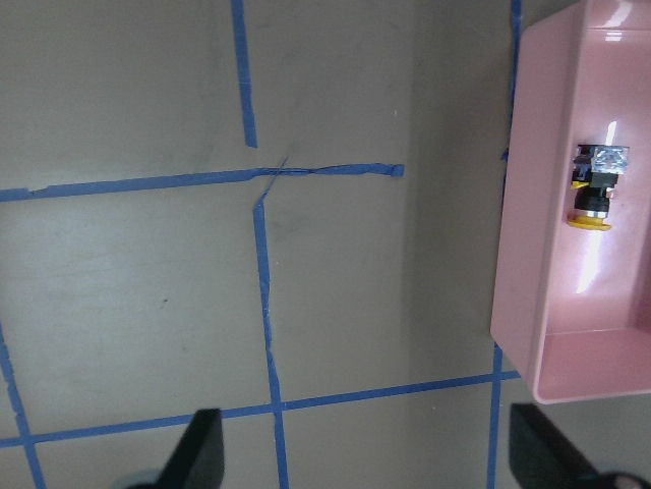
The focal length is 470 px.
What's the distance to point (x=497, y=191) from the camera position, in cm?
I'd say 44.4 cm.
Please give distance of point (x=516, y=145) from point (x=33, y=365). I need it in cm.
About 48.2 cm apart.
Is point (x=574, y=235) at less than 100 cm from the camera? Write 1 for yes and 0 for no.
1
